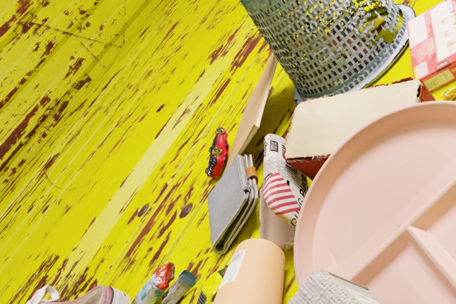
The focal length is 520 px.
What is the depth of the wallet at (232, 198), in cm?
73.6
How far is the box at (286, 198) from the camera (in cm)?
63.9
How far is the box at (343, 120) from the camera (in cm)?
57.7
